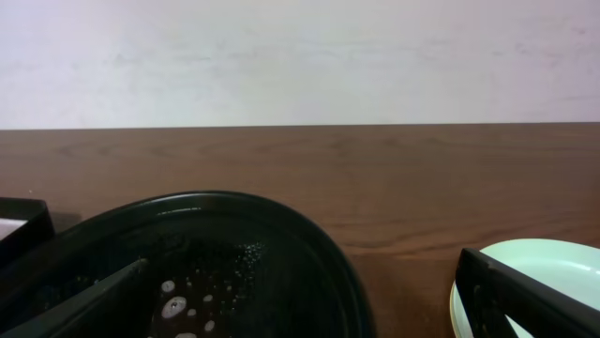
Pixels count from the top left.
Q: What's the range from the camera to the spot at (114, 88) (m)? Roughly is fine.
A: 0.60 m
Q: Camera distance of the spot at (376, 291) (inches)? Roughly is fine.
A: 11 in
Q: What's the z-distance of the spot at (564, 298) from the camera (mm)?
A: 63 mm
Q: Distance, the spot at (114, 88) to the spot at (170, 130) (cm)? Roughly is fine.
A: 13 cm
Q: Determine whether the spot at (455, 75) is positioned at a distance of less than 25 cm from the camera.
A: no
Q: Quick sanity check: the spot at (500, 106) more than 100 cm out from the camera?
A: no
